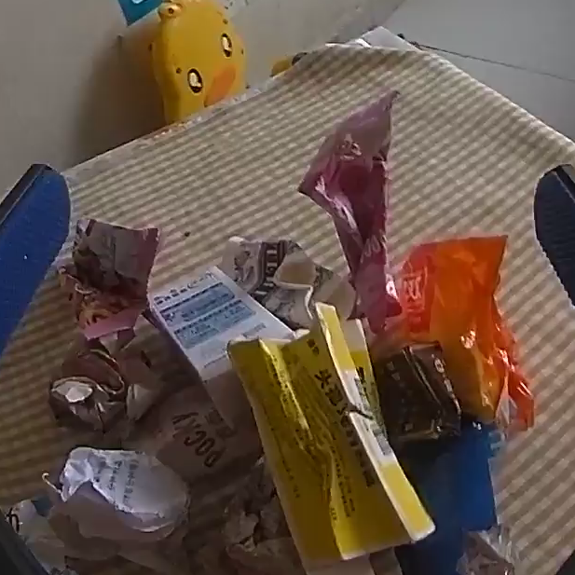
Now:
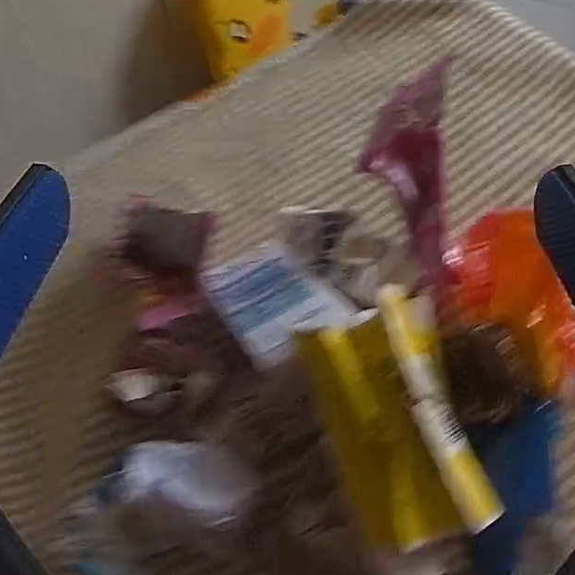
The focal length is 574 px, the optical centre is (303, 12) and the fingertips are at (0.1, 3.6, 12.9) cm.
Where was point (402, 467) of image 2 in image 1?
[337, 477]
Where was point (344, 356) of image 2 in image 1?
[281, 368]
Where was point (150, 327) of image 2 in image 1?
[93, 339]
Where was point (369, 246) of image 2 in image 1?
[309, 272]
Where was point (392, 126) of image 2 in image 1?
[338, 156]
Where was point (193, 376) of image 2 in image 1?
[131, 389]
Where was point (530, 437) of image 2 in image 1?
[471, 455]
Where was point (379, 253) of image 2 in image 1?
[319, 280]
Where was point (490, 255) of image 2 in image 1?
[424, 284]
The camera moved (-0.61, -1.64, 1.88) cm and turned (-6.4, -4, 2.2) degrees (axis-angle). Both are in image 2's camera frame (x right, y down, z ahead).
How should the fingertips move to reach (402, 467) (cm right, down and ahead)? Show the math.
Match in image 1: (337, 477)
Lens distortion: too large to triangulate
Estimated depth ≈ 17.0 cm
Right of the camera ≈ 3.9 cm
Down from the camera ≈ 17.9 cm
Offset = (right, down, depth) − fingertips = (3.9, 17.9, 17.0) − (0.1, 3.6, 12.9) = (3.8, 14.3, 4.1) cm
Between the fingers? no
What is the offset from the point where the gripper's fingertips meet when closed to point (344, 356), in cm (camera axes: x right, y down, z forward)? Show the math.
Match in image 1: (281, 368)
Lens distortion: large, but it mostly cancels out here
Without the rotation = (281, 368) rotated by (6.4, 4, -2.2) degrees = (333, 285)
Shift in y = 285 − 356 = -71 px
Pixels from centre = 285 − 12 = 273 px
Depth = (focal length × move down − pixels from centre × move ahead) / shift = (574 × (-1.64) − 273 × 1.88) / (-71) = (-941.36 − 513.24) / (-71) = -1454.6 / (-71) = 20.5 cm
Right of the camera ≈ 1.7 cm
Down from the camera ≈ 14.2 cm
Offset = (right, down, depth) − fingertips = (1.7, 14.2, 20.5) − (0.1, 3.6, 12.9) = (1.6, 10.6, 7.6) cm
Between the fingers? no
